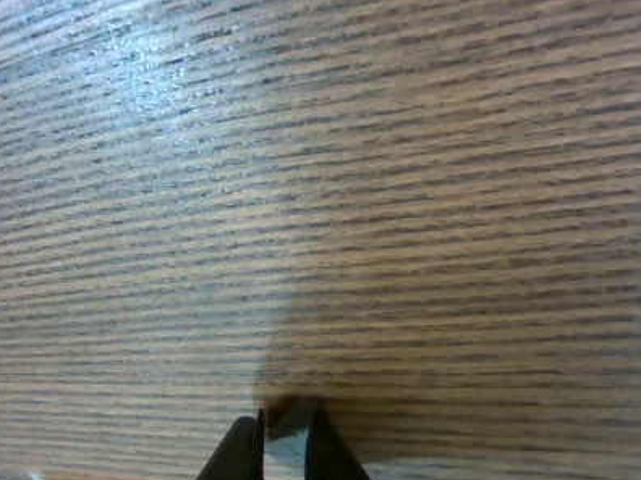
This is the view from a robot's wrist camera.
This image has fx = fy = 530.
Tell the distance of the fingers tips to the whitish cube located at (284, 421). 0.4 centimeters
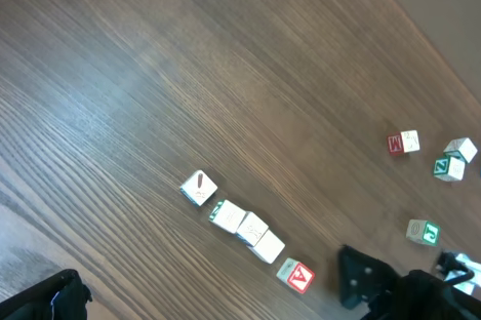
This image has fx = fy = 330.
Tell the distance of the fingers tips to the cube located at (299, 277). 33.9 centimeters
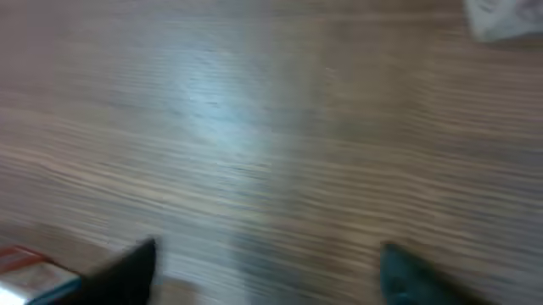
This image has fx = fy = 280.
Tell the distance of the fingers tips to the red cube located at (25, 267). 14.5 centimeters
